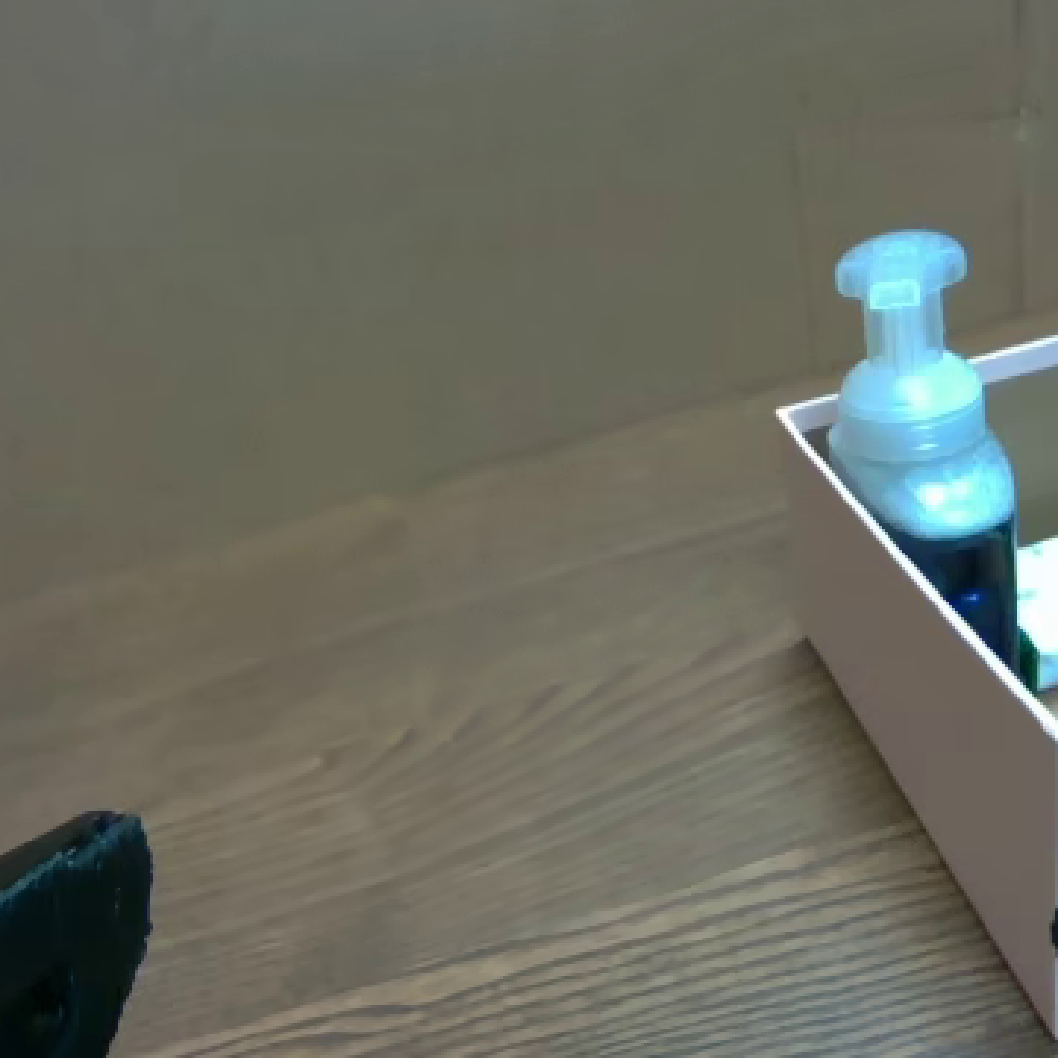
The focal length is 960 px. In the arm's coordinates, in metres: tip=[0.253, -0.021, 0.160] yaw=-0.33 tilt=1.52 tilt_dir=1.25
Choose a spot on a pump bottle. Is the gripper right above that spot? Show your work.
Pump bottle: at (924, 442)
Where the gripper would land: below the image
Gap right in the image ≈ 0.084 m
Gap up in the image ≈ 0.186 m
Image right, in the arm's axes = (cos(yaw), sin(yaw)) = (cos(-0.33), sin(-0.33)) = (0.946, -0.324)
Image up, in the arm's axes = (-sin(yaw), cos(yaw)) = (0.324, 0.946)
Move = gap right · image right + gap up · image up = 0.084 · (0.946, -0.324) + 0.186 · (0.324, 0.946) = (0.140, 0.149) m
New position = tip + move = (0.253, -0.021) + (0.140, 0.149) = (0.393, 0.128) m
Distance to move = √(0.140² + 0.149²) = 0.204 m
Lined up (within 0.02 m)? 0.204 ≥ 0.02, so no
